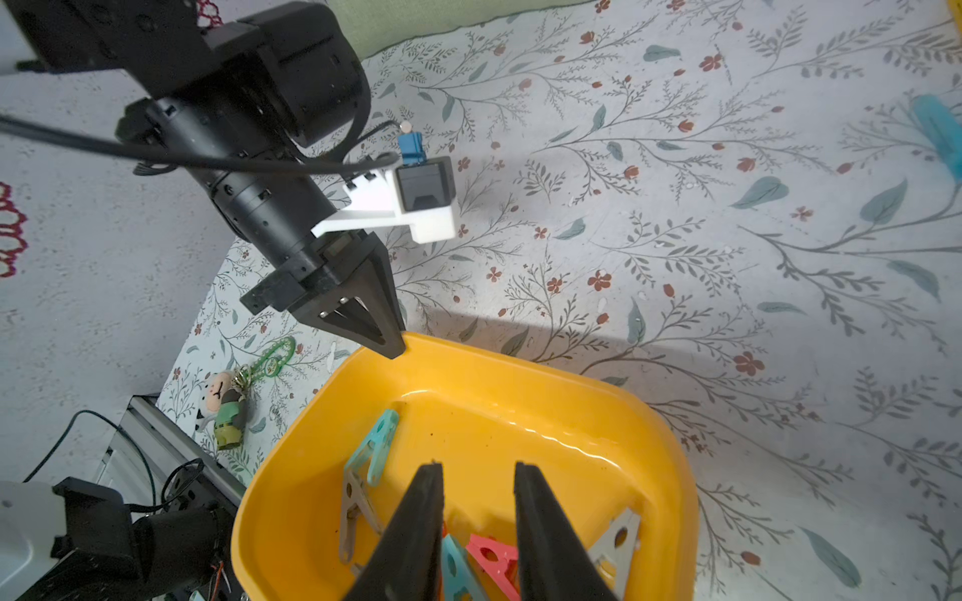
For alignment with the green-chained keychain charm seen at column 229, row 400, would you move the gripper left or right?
Left.

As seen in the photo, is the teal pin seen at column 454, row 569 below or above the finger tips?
Below.

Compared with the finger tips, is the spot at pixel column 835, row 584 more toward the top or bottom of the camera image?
Bottom.

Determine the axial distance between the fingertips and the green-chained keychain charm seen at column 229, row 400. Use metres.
0.231 metres.

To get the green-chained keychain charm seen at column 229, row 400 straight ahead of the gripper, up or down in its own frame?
Down.

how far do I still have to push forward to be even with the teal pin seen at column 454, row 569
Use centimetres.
6.3 centimetres.

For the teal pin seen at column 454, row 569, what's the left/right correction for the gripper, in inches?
0.6 inches to the left.

